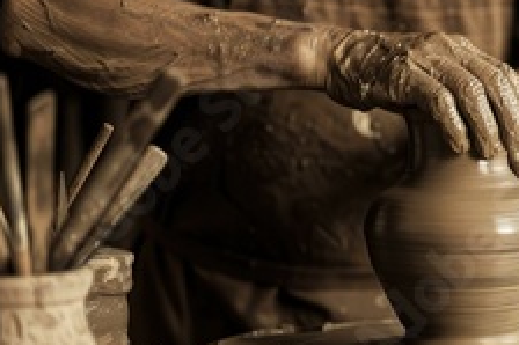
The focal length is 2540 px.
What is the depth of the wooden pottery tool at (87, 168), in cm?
159.8
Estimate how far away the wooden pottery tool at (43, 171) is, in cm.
145.3
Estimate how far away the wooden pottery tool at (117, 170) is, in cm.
147.2
